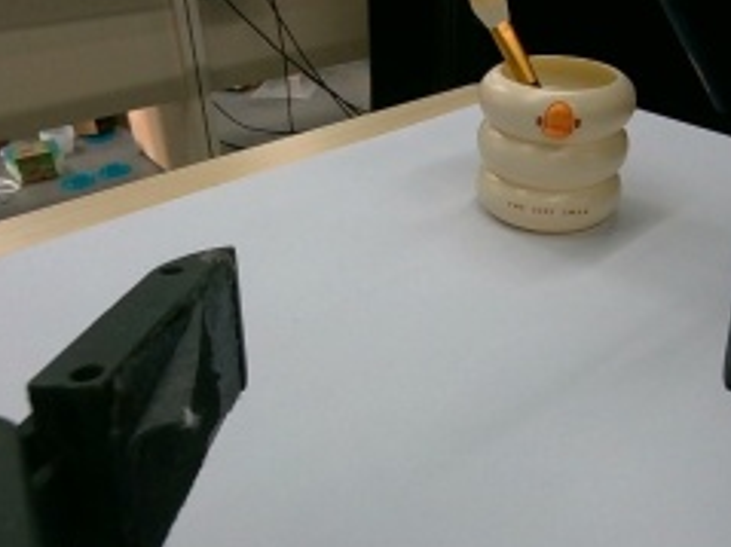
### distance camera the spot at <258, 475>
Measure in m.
It's roughly 0.287 m from the lens.

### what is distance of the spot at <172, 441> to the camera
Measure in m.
Roughly 0.079 m from the viewpoint.

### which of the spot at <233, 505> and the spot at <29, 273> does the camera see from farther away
Probably the spot at <29, 273>.

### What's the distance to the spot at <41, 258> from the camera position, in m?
The depth is 0.444 m.

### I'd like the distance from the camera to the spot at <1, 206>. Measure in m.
Somewhere near 1.924 m.

